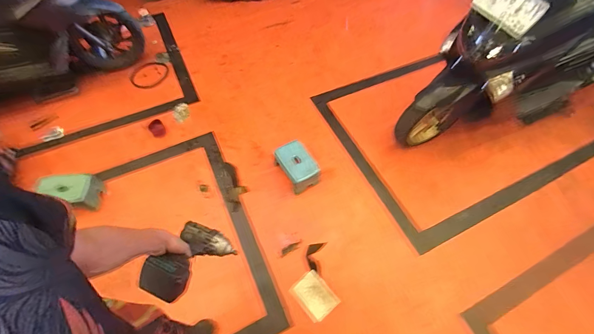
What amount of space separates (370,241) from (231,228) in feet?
2.57

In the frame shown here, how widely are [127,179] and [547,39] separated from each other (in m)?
2.18

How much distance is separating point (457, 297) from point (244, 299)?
1.05 metres

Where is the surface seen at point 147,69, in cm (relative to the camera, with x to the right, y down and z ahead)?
(-116.8, -76.0, 214.4)

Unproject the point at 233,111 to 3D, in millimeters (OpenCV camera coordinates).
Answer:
(-458, -400, 1981)

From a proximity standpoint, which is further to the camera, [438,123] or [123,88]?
[123,88]

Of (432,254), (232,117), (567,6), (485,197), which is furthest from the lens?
(232,117)

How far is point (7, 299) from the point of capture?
0.621 ft

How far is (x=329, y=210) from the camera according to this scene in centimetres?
159.9

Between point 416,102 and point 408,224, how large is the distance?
2.314 feet

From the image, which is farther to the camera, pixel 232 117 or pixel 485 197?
pixel 232 117

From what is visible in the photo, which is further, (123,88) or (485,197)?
(123,88)

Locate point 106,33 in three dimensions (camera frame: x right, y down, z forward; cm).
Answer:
(-127.2, -89.1, 184.0)

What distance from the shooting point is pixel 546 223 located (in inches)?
59.75

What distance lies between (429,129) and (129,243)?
168.4 centimetres

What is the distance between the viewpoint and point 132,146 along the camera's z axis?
5.875ft

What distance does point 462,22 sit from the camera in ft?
4.36

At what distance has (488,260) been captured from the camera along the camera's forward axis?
140.5cm

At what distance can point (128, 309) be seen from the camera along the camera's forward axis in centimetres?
48.2

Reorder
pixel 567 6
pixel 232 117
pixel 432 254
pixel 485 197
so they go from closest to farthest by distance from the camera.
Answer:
pixel 567 6 < pixel 432 254 < pixel 485 197 < pixel 232 117

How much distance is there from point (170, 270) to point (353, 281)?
1.04 m

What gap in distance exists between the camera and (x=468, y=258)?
1.43 m

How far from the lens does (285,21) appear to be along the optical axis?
2.54 meters
